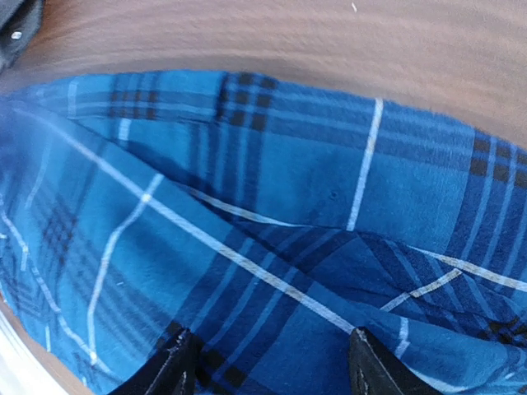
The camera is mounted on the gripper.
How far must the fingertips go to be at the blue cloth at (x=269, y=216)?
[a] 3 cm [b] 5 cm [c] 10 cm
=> b
